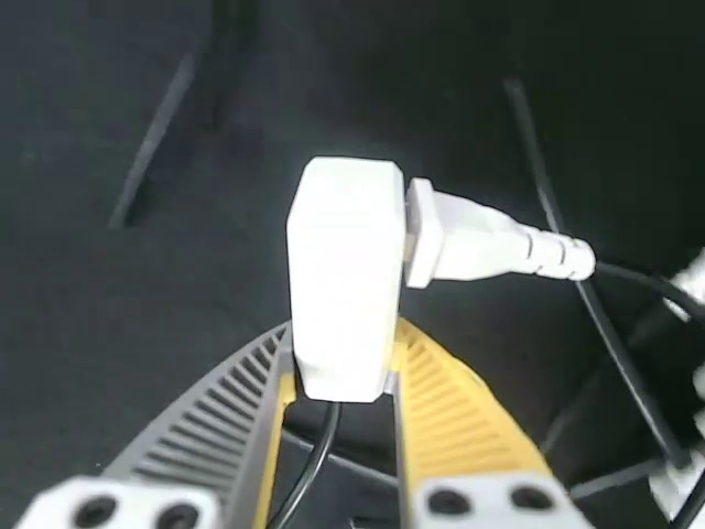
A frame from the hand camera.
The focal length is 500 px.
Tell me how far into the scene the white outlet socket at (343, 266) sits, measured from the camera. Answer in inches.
It's about 3.8 inches away.
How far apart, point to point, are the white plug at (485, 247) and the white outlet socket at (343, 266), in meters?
About 0.031 meters, straight-line.
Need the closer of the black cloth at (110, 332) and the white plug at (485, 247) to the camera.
The white plug is closer.
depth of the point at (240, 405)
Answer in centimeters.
Roughly 9.6 centimeters.
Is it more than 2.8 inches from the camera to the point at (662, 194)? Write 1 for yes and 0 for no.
1
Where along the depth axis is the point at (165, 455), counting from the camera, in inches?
It's roughly 3.3 inches from the lens.
